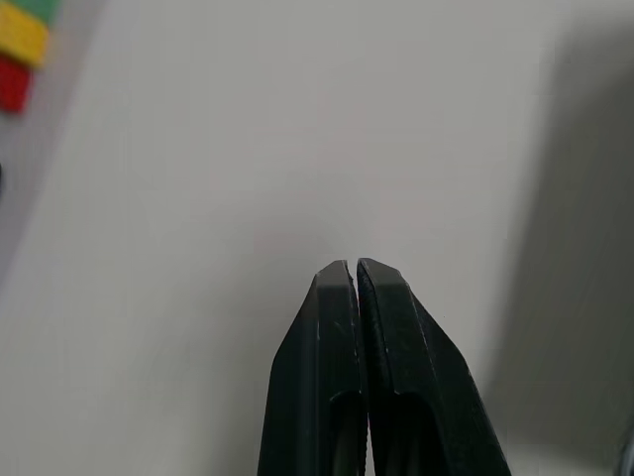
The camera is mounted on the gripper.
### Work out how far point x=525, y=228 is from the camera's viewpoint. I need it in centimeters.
13.4 cm from the camera.

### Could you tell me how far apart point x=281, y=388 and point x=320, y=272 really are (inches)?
Straight line: 1.2 in.

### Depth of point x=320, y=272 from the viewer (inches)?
3.4 in, roughly.

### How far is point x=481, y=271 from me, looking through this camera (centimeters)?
Point x=481, y=271 sits about 13.9 cm away.

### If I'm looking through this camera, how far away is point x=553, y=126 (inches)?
I'd estimate 5.3 in.

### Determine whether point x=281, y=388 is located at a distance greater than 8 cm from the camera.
no

